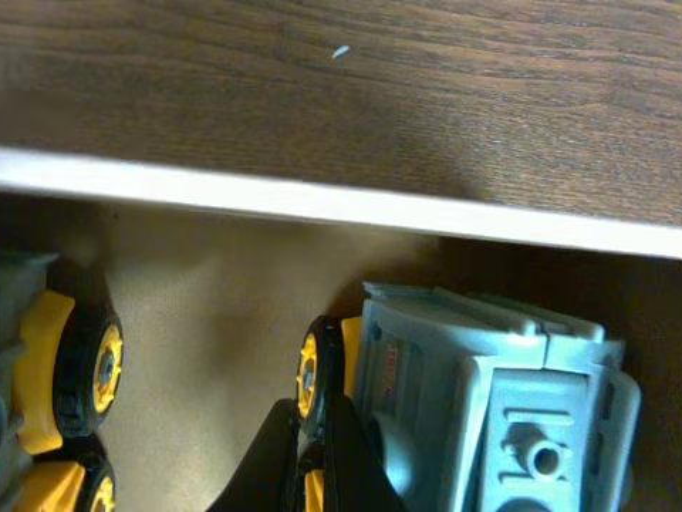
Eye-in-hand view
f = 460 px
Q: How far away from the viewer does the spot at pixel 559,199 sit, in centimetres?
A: 15.6cm.
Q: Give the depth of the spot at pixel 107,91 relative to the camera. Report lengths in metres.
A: 0.125m.
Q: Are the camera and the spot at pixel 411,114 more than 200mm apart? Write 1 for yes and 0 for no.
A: 0
